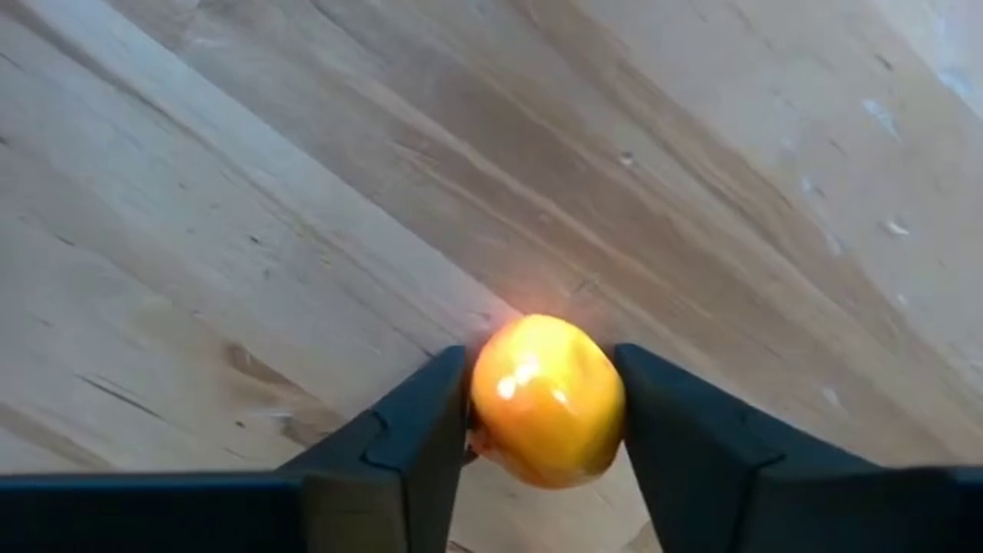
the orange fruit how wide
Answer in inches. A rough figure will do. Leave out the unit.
1
